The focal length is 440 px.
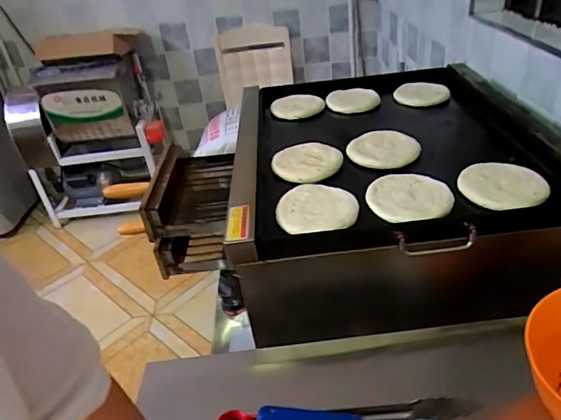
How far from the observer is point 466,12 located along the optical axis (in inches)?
54.98

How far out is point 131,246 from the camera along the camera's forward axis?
1.943 metres

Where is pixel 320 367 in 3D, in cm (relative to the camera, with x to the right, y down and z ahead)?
(6.5, 25.5, 70.2)

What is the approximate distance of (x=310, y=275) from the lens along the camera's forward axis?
648 mm

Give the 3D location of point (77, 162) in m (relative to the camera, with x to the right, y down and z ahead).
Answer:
(-0.962, -0.223, 2.105)

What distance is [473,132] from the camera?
846 mm

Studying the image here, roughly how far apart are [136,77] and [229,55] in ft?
1.819

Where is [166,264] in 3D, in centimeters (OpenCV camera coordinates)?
(-21.9, 10.4, 84.5)

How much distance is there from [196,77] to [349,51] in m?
0.956

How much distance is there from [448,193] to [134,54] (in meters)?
1.910

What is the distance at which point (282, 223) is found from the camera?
0.653m

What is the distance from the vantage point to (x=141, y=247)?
1.921 m

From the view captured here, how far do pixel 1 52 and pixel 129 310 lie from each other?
1.440m

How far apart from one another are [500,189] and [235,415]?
0.507 metres

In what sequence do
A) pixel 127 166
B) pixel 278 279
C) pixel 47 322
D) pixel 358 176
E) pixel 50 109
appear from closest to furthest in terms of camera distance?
pixel 47 322, pixel 278 279, pixel 358 176, pixel 50 109, pixel 127 166

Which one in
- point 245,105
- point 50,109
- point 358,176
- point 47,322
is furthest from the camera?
point 50,109

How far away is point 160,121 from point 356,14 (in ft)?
4.156

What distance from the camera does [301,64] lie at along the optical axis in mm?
2466

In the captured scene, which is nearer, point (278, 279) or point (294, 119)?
point (278, 279)

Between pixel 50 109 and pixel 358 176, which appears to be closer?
pixel 358 176

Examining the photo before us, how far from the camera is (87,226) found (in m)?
2.230

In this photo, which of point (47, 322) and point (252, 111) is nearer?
point (47, 322)

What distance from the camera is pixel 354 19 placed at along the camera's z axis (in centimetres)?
246.7
